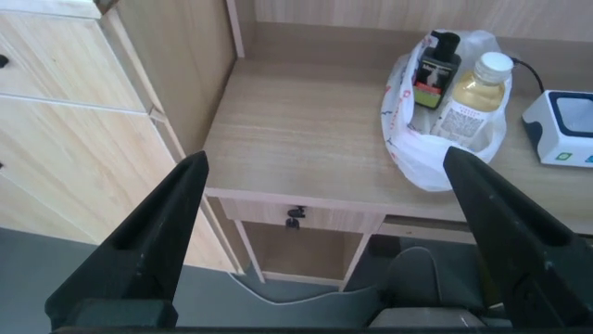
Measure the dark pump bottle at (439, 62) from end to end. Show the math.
Actual span ≈ 13.1 cm
Edge pixels: (422, 105), (452, 32)
Span in pixels = √((452 − 422)² + (105 − 32)²) = 79 px
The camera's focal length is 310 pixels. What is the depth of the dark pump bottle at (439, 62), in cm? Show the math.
Distance from the camera = focal length × actual span ÷ span in pixels = 310 × 13.1 ÷ 79 = 51.4 cm
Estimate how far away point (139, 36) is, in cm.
36.6
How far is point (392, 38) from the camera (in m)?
0.719
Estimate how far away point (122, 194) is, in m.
0.659
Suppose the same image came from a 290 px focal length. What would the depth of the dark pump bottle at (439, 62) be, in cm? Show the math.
Distance from the camera = focal length × actual span ÷ span in pixels = 290 × 13.1 ÷ 79 = 48.1 cm
